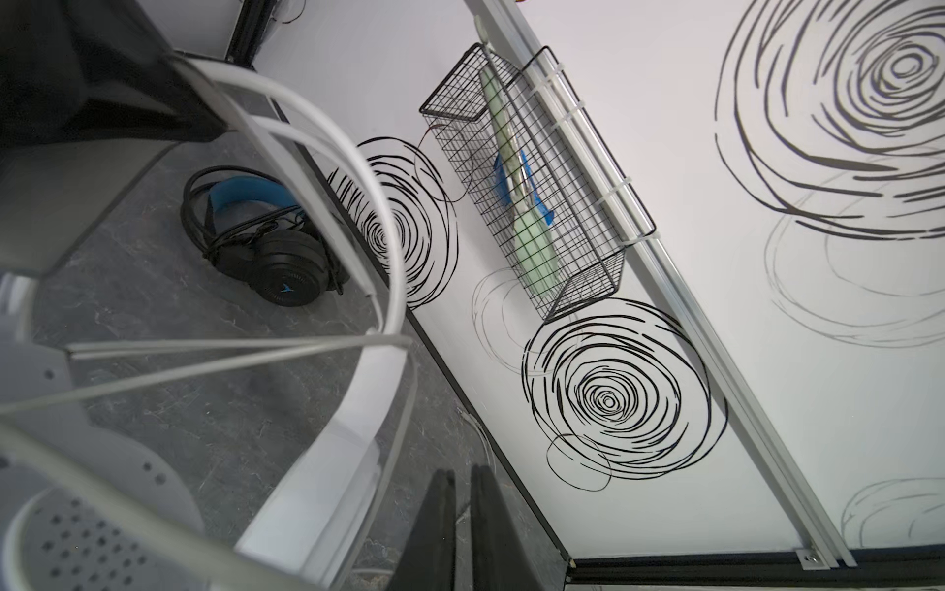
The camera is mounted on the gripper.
From the jaws, the ear cup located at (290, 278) is off to the left as seen in the photo.
From the black headphones, the jaws are off to the right as seen in the photo.
